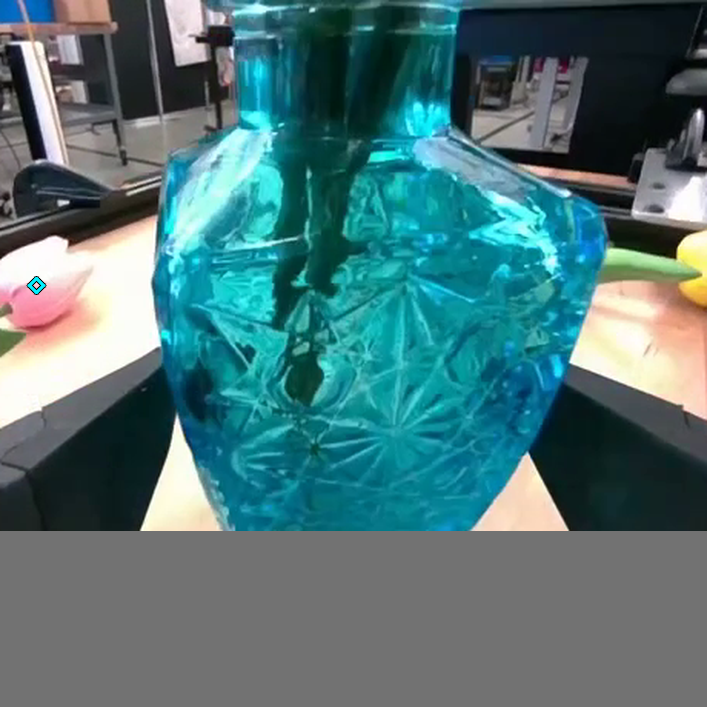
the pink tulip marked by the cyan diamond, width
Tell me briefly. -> 3.7 centimetres or so.
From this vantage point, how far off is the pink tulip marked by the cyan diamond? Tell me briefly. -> I'd estimate 21.0 centimetres.
